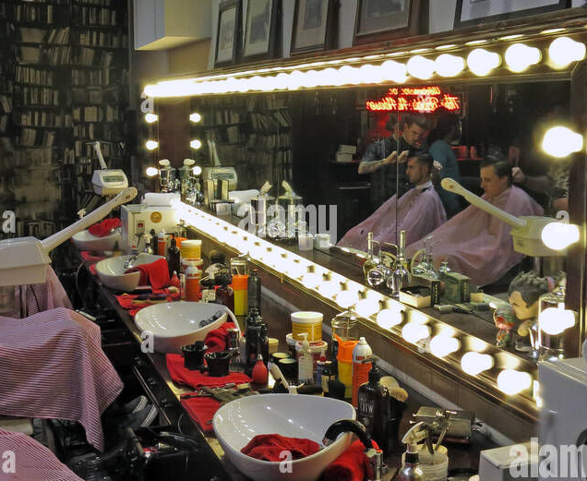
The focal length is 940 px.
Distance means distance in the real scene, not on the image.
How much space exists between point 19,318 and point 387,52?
246 cm

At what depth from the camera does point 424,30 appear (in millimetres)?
3015

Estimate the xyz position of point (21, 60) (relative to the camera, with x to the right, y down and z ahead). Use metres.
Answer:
(-2.65, -1.75, 9.14)

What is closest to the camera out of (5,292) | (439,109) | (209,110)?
(439,109)

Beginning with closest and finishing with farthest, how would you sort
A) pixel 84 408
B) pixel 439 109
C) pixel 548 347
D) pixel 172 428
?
pixel 548 347, pixel 439 109, pixel 172 428, pixel 84 408

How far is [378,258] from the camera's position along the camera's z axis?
326 cm

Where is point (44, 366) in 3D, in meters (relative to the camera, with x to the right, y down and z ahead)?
(-1.08, 0.55, 4.04)

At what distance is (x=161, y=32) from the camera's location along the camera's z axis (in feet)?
19.4

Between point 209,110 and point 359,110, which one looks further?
point 209,110

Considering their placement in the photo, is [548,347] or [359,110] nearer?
[548,347]

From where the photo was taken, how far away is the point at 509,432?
2.47 metres

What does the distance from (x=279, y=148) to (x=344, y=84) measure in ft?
2.93

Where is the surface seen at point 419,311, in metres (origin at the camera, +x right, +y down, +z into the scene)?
(0.39, 0.22, 2.91)

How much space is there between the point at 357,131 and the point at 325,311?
779 millimetres

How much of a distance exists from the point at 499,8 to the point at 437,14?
18.6 inches

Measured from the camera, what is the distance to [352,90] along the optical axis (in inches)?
135

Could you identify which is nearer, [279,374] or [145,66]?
[279,374]

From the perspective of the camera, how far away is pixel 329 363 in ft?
10.4

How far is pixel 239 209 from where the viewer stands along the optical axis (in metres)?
4.94

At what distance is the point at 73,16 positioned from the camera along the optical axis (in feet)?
30.2

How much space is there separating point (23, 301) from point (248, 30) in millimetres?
1821

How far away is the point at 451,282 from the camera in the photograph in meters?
2.76

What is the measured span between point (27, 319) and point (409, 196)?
2119mm
